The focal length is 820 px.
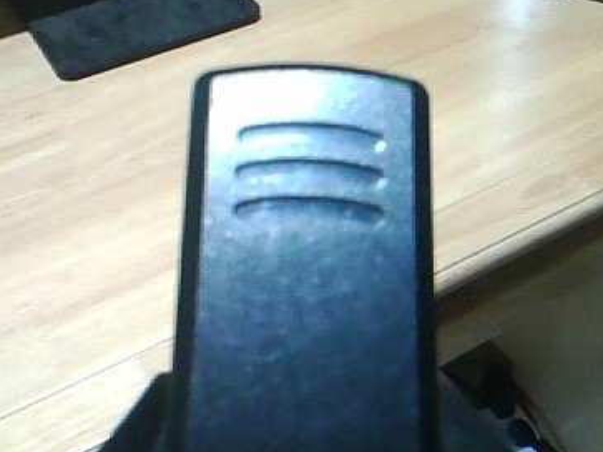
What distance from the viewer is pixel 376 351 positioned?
9.7cm

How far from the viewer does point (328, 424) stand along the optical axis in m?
0.094

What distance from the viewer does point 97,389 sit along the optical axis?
416 millimetres

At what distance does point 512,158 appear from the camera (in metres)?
0.537

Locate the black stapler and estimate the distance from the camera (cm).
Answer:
(304, 276), 9.9 cm

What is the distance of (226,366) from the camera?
0.096 metres

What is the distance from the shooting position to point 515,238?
489 mm

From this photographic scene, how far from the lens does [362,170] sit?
0.341ft

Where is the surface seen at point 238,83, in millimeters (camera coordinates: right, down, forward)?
(-8, -19, 107)

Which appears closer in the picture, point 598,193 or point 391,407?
point 391,407

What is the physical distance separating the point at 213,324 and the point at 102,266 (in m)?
0.395

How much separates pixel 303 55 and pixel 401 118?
540 mm

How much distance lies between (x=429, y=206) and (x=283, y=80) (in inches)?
1.00

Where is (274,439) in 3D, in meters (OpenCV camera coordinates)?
(-0.003, 0.024, 0.093)

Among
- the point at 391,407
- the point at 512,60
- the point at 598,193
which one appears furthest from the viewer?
the point at 512,60

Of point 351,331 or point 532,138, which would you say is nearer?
point 351,331

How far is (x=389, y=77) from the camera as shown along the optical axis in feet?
0.357

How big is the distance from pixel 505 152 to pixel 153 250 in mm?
238
